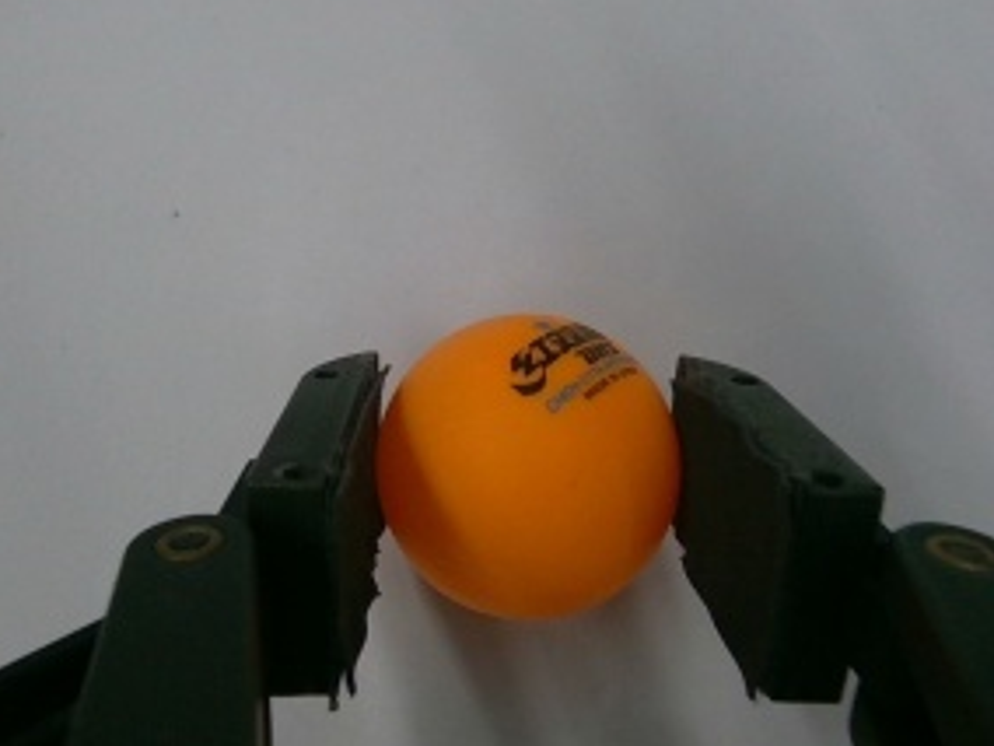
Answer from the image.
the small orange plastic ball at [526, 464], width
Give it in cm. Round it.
approx. 3 cm
